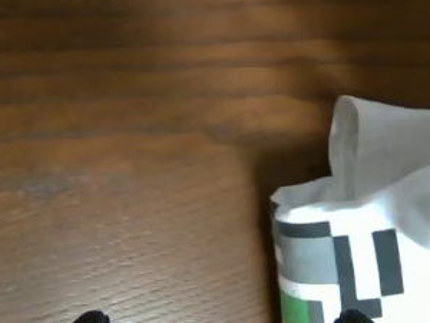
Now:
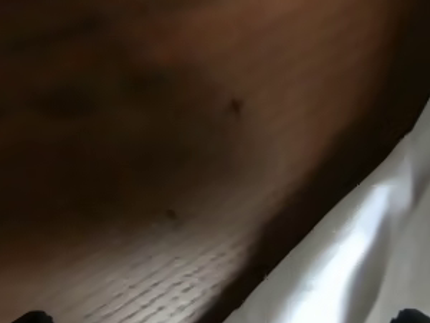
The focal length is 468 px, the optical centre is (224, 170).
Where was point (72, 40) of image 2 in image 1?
[236, 105]
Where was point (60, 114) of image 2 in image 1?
[218, 145]
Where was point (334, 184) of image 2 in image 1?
hidden
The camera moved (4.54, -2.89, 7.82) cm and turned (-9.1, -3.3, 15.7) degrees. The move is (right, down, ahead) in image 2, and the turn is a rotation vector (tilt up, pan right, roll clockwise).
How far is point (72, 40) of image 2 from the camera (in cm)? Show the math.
Same point in image 1: (236, 105)
Lens distortion: small
With the camera's turn undone = (236, 105) rotated by (9.1, 3.3, -15.7) degrees = (235, 23)
Shift in x = 235 - 72 = 163 px
Pixels from centre = 235 - 224 = 11 px
Depth = (focal length × move right - pixels from centre × move ahead) / shift = (468 × 4.54 - 11 × 7.82) / 163 = (2124.72 - 86.02) / 163 = 2038.7 / 163 = 12.5 cm
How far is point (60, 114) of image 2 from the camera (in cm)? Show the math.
Same point in image 1: (218, 145)
Lens distortion: small
With the camera's turn undone = (218, 145) rotated by (9.1, 3.3, -15.7) degrees = (228, 69)
Shift in x = 228 - 60 = 168 px
Pixels from centre = 228 - 224 = 4 px
Depth = (focal length × move right - pixels from centre × move ahead) / shift = (468 × 4.54 - 4 × 7.82) / 168 = (2124.72 - 31.28) / 168 = 2093.44 / 168 = 12.5 cm
